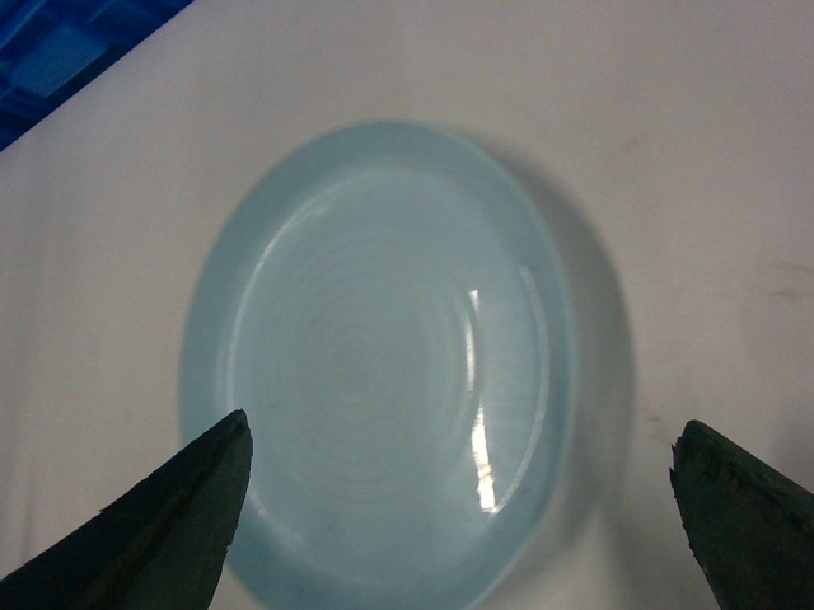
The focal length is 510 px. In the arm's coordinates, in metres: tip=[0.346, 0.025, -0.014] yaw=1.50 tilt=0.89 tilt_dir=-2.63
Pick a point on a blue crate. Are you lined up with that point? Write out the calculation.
Blue crate: pixel (57, 43)
Going straight down, the gripper lands at: (567, 425)
Gap right in the image: about -0.355 m
Gap up in the image: about 0.263 m
Image right, in the arm's axes = (cos(yaw), sin(yaw)) = (cos(1.50), sin(1.50)) = (0.071, 0.997)
Image up, in the arm's axes = (-sin(yaw), cos(yaw)) = (-0.997, 0.071)
Move = gap right * image right + gap up * image up = -0.355 * (0.071, 0.997) + 0.263 * (-0.997, 0.071) = (-0.287, -0.335) m
Target = tip + move = (0.346, 0.025) + (-0.287, -0.335) = (0.059, -0.310) m
Length of the move = sqrt((-0.287)^2 + (-0.335)^2) = 0.441 m
Lined up (within 0.02 m)? 0.441 >= 0.02, so no
